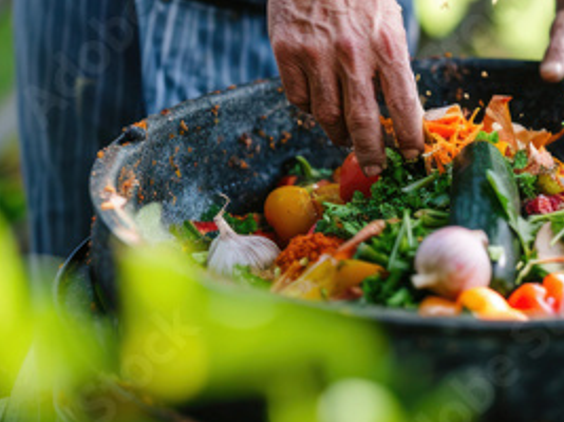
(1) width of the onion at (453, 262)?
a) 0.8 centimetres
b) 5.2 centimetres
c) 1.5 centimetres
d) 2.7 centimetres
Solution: b
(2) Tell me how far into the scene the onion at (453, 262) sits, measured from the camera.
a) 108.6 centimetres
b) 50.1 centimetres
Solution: a
